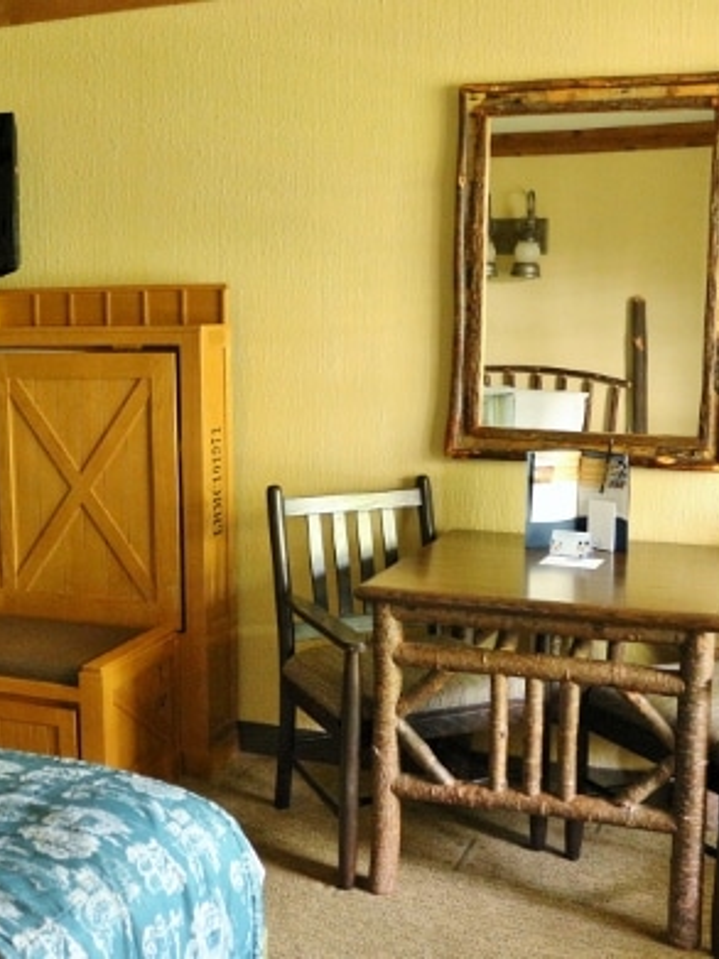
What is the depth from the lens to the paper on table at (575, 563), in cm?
281.2
